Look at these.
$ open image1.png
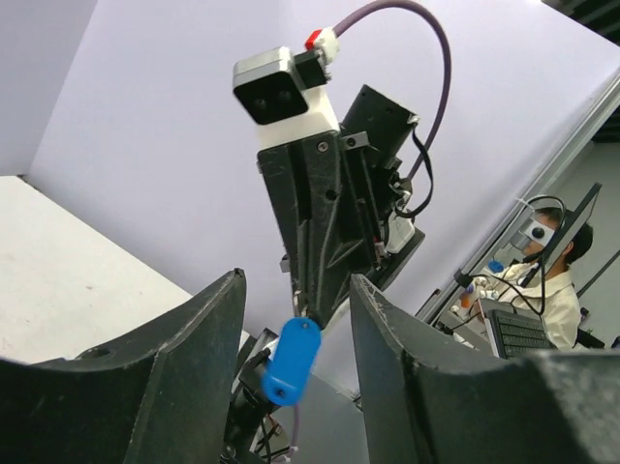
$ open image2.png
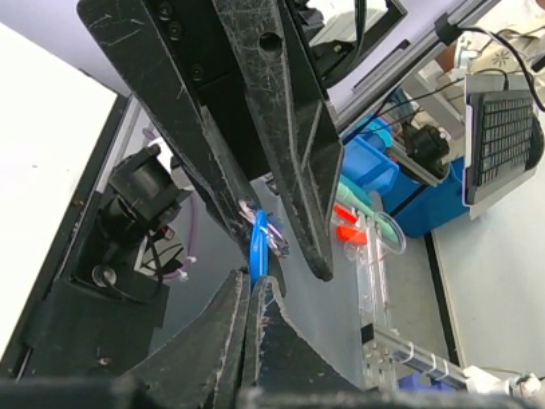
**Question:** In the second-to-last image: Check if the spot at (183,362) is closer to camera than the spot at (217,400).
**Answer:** yes

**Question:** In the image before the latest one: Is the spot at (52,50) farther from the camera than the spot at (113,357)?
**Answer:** yes

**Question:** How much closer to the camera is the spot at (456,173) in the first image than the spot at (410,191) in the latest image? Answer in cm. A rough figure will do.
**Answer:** 129 cm

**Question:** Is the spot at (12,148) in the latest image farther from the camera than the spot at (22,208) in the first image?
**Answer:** no

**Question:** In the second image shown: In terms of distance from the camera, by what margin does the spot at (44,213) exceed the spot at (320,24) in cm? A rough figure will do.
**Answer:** 29 cm

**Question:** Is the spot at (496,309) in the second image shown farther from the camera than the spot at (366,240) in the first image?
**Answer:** yes

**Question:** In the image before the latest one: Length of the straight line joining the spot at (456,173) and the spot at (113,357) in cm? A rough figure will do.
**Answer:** 82 cm

